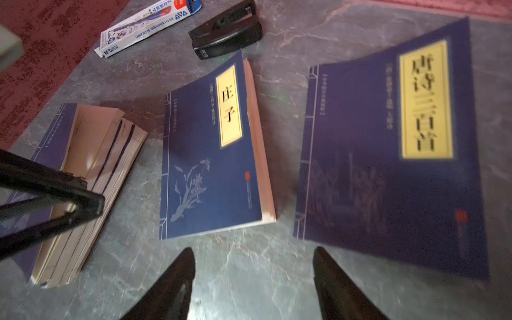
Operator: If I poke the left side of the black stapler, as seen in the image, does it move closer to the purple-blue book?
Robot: yes
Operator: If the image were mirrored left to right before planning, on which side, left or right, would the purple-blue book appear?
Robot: left
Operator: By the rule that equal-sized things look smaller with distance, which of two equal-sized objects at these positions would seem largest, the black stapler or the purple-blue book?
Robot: the purple-blue book
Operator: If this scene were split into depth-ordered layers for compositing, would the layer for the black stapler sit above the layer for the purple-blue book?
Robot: no
